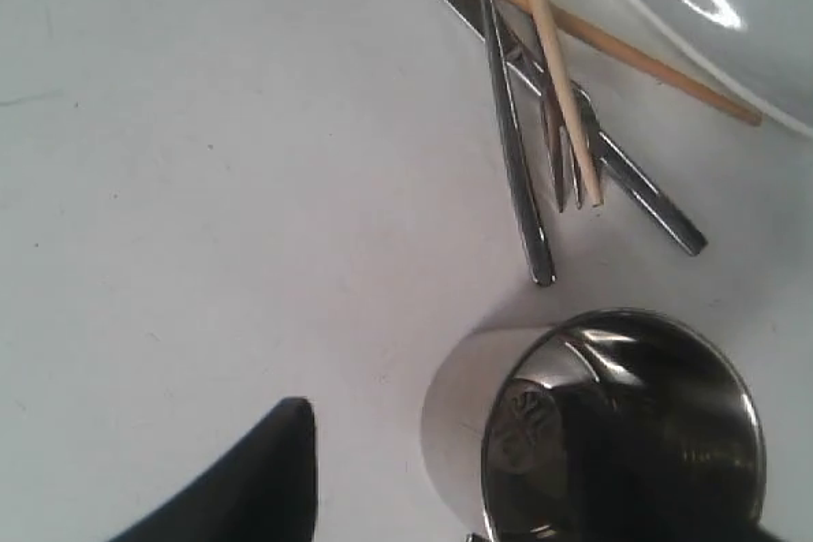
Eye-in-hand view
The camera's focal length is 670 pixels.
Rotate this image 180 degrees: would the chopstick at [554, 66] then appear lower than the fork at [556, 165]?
yes
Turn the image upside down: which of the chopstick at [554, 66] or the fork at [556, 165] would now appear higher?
the fork
